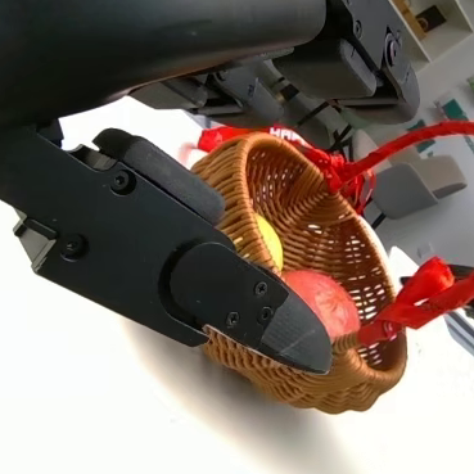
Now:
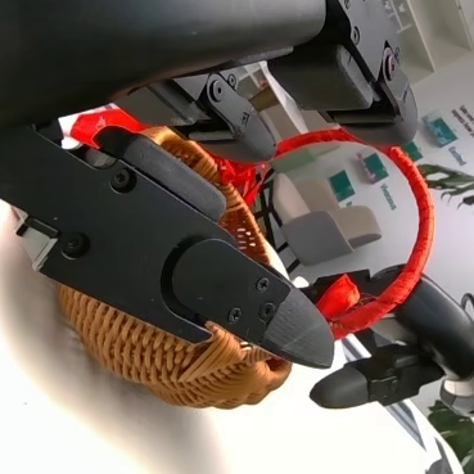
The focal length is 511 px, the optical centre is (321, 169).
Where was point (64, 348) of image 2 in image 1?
[189, 369]
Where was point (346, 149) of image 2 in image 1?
[422, 98]
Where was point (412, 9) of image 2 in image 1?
out of view
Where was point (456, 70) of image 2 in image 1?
out of view
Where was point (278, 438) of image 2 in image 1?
[391, 422]
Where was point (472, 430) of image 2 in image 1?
out of view
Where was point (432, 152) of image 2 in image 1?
out of view
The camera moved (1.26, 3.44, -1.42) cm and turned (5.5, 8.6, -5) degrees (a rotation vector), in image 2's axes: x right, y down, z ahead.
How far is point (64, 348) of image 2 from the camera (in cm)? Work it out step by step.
Match in image 1: (189, 369)
Lens distortion: small
Corrected for the turn = (189, 369) rotated by (-5.5, -8.6, 5) degrees = (74, 424)
Disparity in y = 424 - 348 = 76 px
Pixels from centre = 424 - 169 = 255 px
Depth = (focal length * move down - pixels from centre * move ahead) / disparity = (511 * 3.44 - 255 * (-1.42)) / 76 = (1757.84 - (-362.1)) / 76 = 2119.94 / 76 = 27.9 cm
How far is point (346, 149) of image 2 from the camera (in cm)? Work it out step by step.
Match in image 1: (422, 98)
Lens distortion: small
Corrected for the turn = (422, 98) rotated by (-5.5, -8.6, 5) degrees = (347, 154)
Disparity in y = 154 - 149 = 5 px, too small to triangulate
Estimated depth ≈ 410.2 cm
